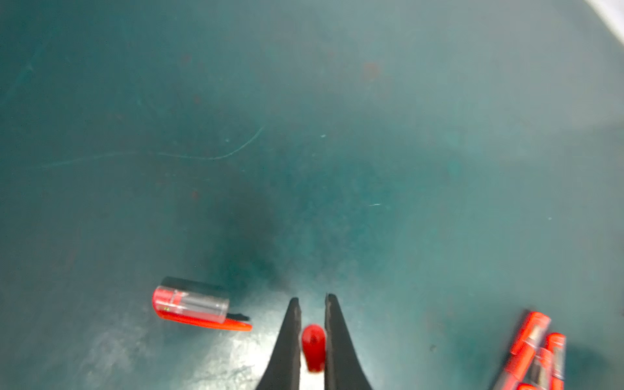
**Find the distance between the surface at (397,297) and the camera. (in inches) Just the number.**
6.1

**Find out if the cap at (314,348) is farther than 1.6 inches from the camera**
Yep.

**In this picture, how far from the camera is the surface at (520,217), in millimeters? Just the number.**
212

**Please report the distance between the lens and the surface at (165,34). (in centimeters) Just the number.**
11.9

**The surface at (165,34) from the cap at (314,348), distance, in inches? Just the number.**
6.3

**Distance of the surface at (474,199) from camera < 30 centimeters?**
Yep.

